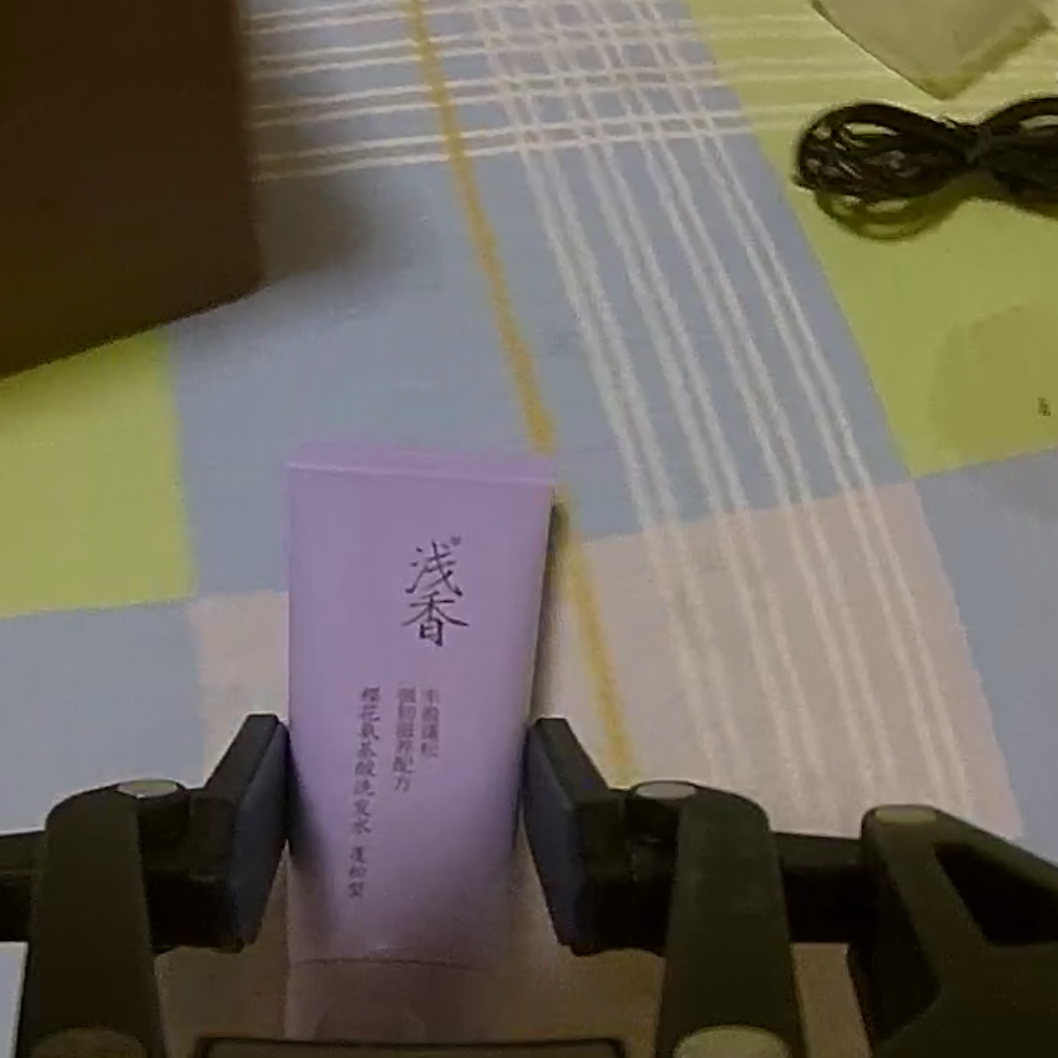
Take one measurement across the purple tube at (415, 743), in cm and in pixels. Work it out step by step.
True size ≈ 3.0 cm
Edges: (293, 743), (522, 744)
Size in pixels = √((522 − 293)² + (744 − 743)²) = 229 px
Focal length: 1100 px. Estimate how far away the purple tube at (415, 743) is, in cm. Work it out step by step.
Depth = focal length × true size ÷ size in pixels = 1100 × 3.0 ÷ 229 = 14.4 cm
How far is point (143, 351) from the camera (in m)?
0.220
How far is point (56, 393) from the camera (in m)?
0.215
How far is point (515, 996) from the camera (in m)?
0.159
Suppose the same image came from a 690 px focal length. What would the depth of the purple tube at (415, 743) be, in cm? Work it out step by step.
Depth = focal length × true size ÷ size in pixels = 690 × 3.0 ÷ 229 = 9.0 cm
